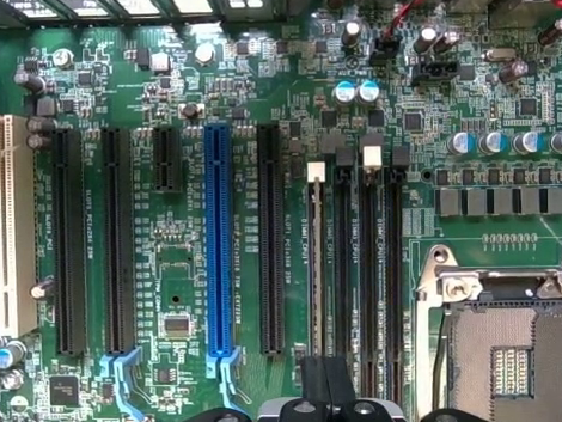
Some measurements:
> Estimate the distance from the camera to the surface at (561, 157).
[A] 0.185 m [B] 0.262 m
[A] 0.185 m
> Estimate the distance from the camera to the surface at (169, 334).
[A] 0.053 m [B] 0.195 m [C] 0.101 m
[B] 0.195 m
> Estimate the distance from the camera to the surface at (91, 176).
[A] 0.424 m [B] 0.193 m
[B] 0.193 m
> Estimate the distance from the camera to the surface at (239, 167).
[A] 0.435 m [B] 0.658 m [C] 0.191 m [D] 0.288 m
[C] 0.191 m
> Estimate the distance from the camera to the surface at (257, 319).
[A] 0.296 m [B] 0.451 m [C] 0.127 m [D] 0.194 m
[D] 0.194 m
